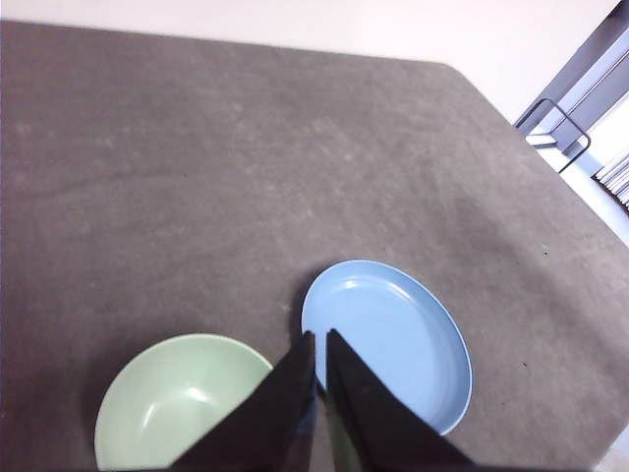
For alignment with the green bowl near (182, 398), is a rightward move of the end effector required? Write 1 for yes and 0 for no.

0

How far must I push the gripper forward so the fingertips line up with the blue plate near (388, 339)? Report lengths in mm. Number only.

310

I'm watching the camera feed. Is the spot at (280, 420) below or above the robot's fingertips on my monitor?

below

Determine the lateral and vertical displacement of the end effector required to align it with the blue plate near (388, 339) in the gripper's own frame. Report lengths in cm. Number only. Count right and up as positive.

(7.2, -20.4)

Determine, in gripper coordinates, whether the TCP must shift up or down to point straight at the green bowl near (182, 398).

down

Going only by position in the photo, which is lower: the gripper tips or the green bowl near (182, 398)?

the green bowl near (182, 398)

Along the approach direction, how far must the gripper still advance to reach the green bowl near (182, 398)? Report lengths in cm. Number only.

19.2

